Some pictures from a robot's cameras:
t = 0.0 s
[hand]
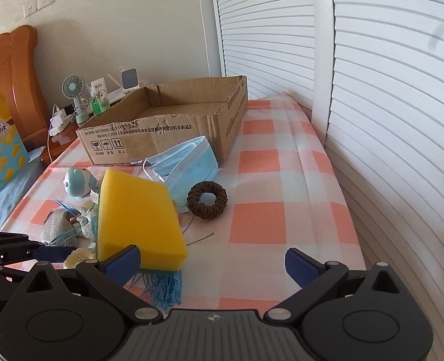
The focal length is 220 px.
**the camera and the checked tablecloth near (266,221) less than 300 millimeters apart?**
yes

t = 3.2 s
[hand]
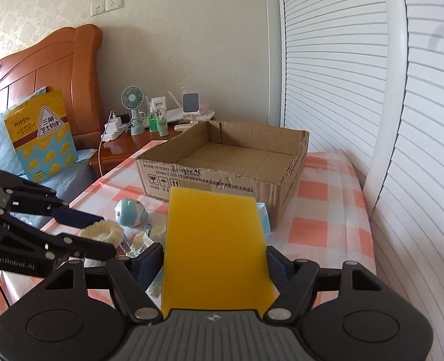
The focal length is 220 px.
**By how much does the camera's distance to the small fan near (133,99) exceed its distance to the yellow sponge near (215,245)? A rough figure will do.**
approx. 729 millimeters

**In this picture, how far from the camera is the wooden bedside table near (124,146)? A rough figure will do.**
approx. 809 millimeters

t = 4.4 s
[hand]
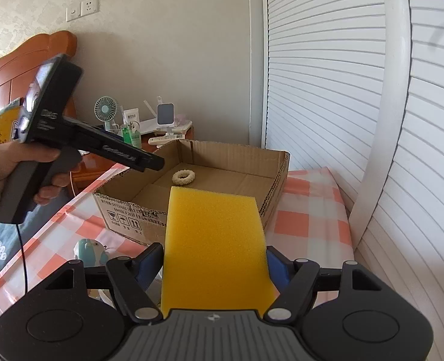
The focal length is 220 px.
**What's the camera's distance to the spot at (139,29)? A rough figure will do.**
approx. 789 millimeters

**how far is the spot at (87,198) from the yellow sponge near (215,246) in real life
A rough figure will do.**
approx. 425 millimeters

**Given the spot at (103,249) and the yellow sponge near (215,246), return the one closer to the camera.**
the yellow sponge near (215,246)

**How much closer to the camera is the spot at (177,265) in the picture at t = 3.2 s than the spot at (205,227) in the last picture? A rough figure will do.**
21 millimeters

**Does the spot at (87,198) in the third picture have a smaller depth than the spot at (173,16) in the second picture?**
yes

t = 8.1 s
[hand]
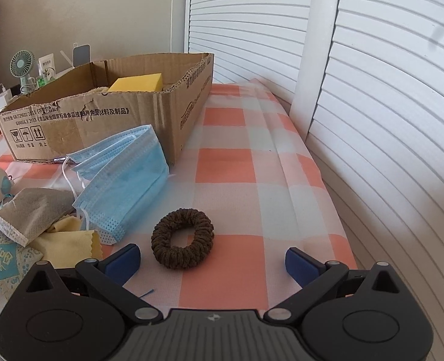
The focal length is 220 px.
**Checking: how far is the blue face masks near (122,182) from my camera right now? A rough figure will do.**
approx. 162 millimeters

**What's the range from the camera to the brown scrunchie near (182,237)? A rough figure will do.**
approx. 158 millimeters

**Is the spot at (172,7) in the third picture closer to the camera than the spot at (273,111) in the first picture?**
no

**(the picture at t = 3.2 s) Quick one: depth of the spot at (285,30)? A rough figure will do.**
approx. 825 millimeters

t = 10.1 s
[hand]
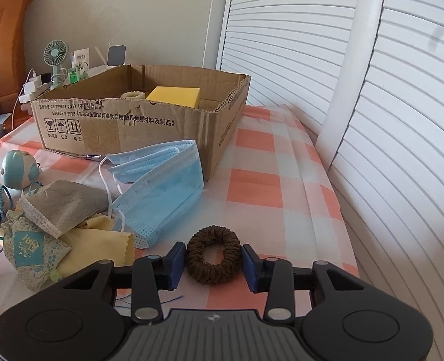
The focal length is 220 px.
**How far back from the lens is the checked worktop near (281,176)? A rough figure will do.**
approx. 260 millimeters

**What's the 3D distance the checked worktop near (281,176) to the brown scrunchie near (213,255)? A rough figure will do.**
approx. 144 millimeters

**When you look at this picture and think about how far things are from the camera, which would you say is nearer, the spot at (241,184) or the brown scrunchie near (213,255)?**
the brown scrunchie near (213,255)

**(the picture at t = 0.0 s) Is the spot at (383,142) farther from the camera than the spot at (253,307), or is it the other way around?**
the spot at (383,142)

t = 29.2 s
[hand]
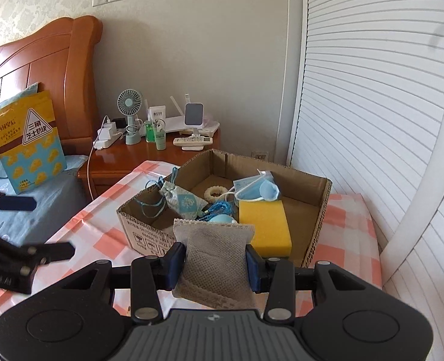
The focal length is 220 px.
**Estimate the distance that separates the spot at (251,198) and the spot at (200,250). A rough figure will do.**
approx. 244 millimeters

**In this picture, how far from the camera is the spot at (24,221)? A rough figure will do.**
approx. 467 millimeters

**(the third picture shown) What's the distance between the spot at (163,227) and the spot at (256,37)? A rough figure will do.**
approx. 933 millimeters

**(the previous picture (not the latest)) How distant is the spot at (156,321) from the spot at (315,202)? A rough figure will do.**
approx. 216 millimeters

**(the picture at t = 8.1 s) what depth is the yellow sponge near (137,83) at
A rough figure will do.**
approx. 272 millimeters

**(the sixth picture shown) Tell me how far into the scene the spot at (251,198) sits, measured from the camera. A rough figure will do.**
approx. 359 millimeters

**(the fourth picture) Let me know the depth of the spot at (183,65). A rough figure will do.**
approx. 368 millimeters

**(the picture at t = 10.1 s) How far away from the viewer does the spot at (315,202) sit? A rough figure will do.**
approx. 230 millimeters

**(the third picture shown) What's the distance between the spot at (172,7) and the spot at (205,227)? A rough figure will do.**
approx. 1029 millimeters

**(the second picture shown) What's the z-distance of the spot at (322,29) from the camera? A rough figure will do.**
approx. 520 millimeters

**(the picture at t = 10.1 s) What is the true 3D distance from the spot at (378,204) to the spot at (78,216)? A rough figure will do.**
approx. 340 millimeters

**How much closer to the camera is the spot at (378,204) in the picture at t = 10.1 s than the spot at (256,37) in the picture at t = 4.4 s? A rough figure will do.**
594 millimeters

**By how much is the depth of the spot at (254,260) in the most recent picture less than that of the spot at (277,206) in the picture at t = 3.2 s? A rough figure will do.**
185 millimeters

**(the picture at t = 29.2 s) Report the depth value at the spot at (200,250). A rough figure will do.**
approx. 122 millimeters

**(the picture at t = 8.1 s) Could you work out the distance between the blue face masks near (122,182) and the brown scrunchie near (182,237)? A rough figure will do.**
approx. 63 millimeters

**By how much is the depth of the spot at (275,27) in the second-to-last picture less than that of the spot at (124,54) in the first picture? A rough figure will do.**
383 millimeters

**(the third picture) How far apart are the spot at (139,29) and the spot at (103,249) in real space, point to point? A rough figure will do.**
approx. 941 millimeters

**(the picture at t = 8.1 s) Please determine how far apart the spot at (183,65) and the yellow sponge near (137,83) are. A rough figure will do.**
approx. 131 millimeters

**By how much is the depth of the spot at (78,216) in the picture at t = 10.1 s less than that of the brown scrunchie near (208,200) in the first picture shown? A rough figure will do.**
115 millimeters

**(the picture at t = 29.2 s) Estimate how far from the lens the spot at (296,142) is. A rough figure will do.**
approx. 936 millimeters

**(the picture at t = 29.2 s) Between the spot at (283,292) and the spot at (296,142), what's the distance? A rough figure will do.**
approx. 944 millimeters

